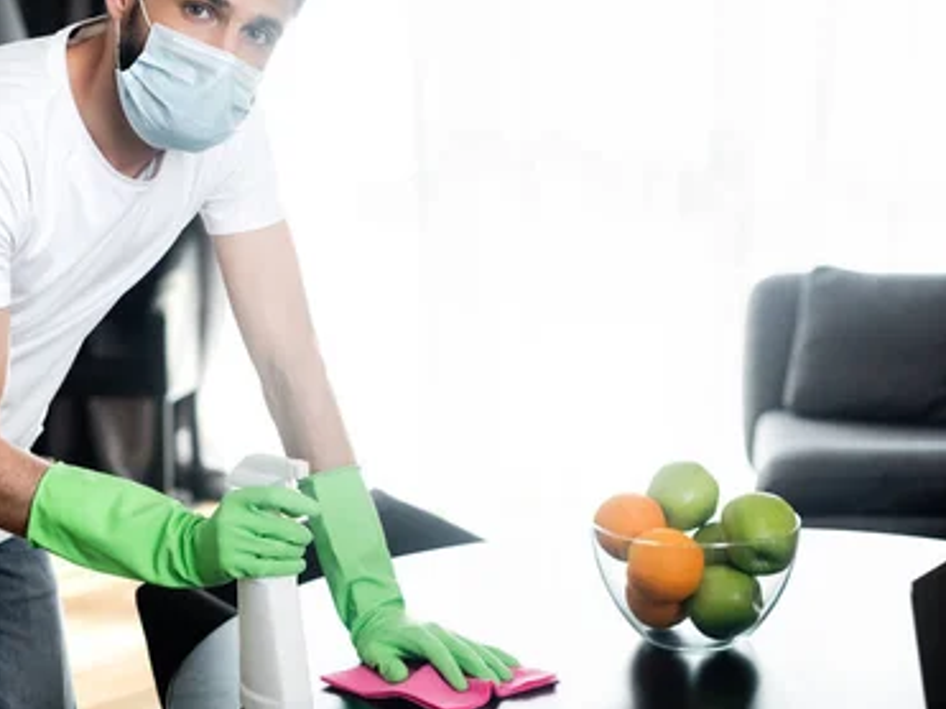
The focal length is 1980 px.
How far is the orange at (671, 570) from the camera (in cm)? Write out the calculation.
Edge pixels: (627, 565), (705, 565)
Physical span: about 7.3 cm
Span in pixels = 705 - 627 = 78 px
Distance from the camera = focal length * physical span / span in pixels = 1980 * 7.3 / 78 = 185.3 cm
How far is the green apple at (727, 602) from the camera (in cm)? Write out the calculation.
Edge pixels: (723, 564), (723, 641)
Physical span: about 7.3 cm
Span in pixels = 641 - 564 = 77 px
Distance from the camera = focal length * physical span / span in pixels = 1980 * 7.3 / 77 = 187.7 cm
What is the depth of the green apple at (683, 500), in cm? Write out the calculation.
Edge pixels: (646, 493), (720, 493)
Physical span: about 7.2 cm
Span in pixels = 720 - 646 = 74 px
Distance from the camera = focal length * physical span / span in pixels = 1980 * 7.2 / 74 = 192.6 cm
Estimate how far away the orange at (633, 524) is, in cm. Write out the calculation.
Edge pixels: (599, 545), (654, 499)
Physical span: about 6.9 cm
Span in pixels = sqrt((654 - 599)^2 + (545 - 499)^2) = 72 px
Distance from the camera = focal length * physical span / span in pixels = 1980 * 6.9 / 72 = 189.8 cm
